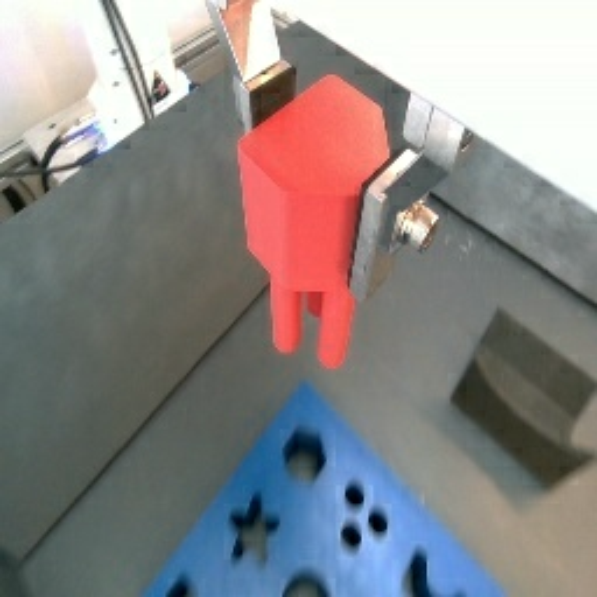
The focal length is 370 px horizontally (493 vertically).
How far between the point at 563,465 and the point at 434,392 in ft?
0.433

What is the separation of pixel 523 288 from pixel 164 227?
0.488m

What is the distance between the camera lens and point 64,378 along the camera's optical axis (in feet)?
1.223

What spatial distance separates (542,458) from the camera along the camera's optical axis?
0.372 m

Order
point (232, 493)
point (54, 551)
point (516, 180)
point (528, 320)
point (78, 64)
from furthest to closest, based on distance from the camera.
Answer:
1. point (78, 64)
2. point (516, 180)
3. point (528, 320)
4. point (54, 551)
5. point (232, 493)

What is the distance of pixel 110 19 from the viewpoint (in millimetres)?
440

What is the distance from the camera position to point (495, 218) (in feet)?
1.795

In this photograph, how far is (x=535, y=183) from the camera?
0.520 metres

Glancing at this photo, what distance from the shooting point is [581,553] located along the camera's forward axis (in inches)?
14.25

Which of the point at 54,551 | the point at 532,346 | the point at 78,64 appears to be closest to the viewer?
the point at 54,551

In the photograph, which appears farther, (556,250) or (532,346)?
(556,250)

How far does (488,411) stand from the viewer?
0.397 m

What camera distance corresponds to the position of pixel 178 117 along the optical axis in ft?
1.412

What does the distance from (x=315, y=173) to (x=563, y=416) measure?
44.3 centimetres

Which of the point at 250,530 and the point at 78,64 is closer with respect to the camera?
the point at 250,530

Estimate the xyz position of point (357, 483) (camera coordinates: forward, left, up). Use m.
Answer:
(0.346, -0.063, -0.130)

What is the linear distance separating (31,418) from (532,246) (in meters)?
0.646

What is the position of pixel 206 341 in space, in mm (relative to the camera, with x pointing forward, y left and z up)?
(459, 107, -38)

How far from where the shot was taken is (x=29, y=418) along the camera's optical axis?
356 millimetres

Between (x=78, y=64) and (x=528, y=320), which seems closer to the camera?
(x=528, y=320)

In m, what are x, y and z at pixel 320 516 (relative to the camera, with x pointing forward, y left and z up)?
(0.332, -0.027, -0.147)

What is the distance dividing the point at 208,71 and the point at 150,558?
2.510 feet

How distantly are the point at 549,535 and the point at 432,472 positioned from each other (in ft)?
0.389
